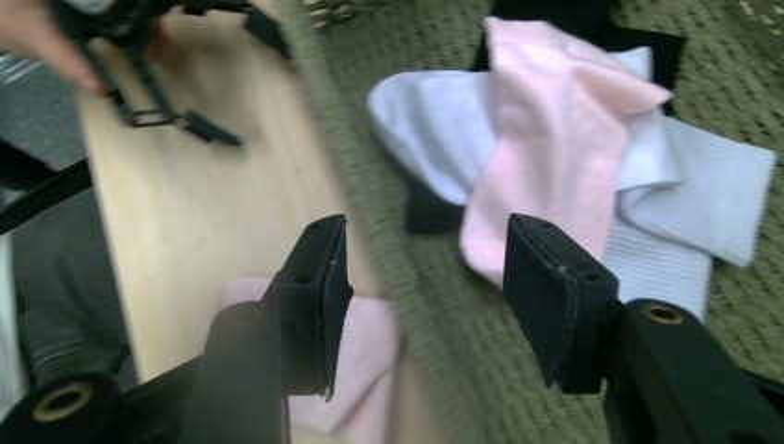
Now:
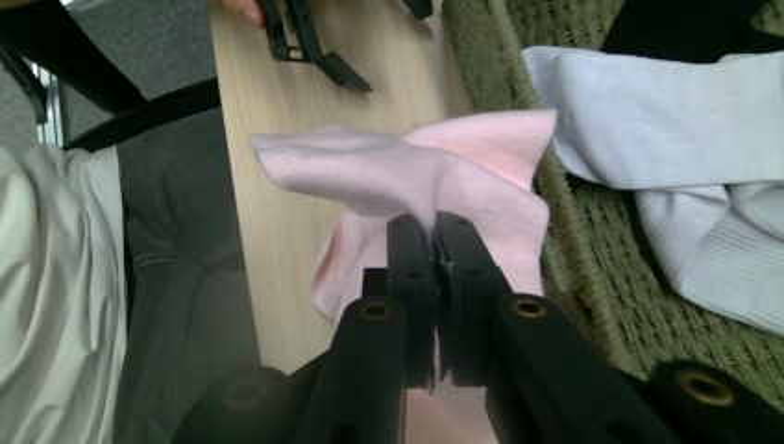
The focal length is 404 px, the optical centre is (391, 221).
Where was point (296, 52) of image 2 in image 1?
[153, 116]
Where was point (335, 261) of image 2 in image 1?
hidden
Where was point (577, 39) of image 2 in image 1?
[447, 58]
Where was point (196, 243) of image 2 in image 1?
[108, 323]
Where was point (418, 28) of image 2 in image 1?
[288, 68]
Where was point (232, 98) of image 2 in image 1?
[107, 170]
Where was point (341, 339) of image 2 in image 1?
on the gripper
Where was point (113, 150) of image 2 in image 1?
[5, 238]
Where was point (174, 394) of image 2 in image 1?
out of view
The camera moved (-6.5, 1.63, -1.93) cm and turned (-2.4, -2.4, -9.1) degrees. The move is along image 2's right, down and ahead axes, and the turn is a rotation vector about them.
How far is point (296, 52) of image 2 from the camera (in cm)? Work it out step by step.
In image 1: (153, 116)
Lens distortion: small
Without the rotation = (153, 116) rotated by (2.4, 2.4, 9.1) degrees = (193, 66)
Shift in x = 193 - 296 = -103 px
Pixels from centre = 193 - 391 = -198 px
Depth = (focal length · move right - pixels from centre · move ahead) / shift = (404 · (-6.5) - (-198) · (-1.93)) / (-103) = (-2626 - 382.14) / (-103) = -3008.14 / (-103) = 29.2 cm
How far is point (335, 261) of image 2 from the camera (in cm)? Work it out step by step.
In image 1: hidden, so can't triangulate
Estimated depth ≈ 28.7 cm
